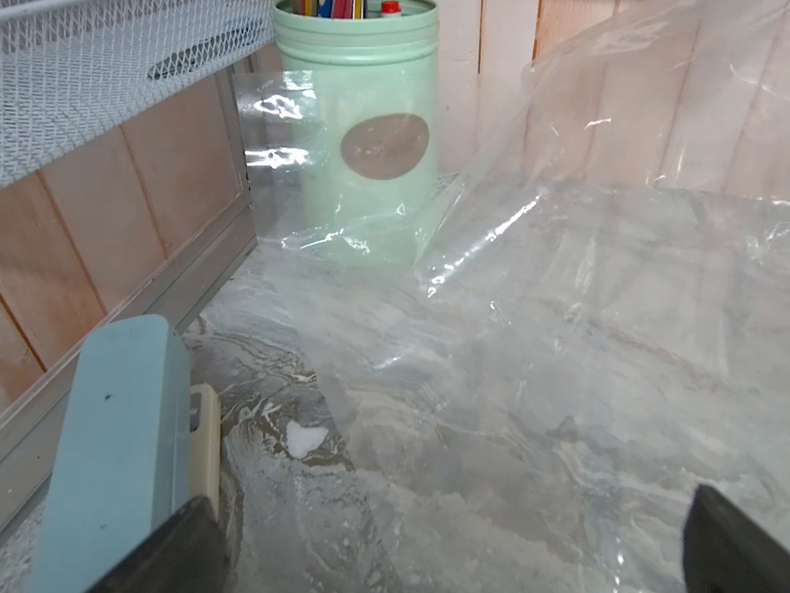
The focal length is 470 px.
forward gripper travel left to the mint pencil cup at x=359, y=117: 22.6 centimeters.
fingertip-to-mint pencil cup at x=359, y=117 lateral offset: Left: 5.8 centimeters.
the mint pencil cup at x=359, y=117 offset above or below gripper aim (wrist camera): Up: 1.9 centimeters.
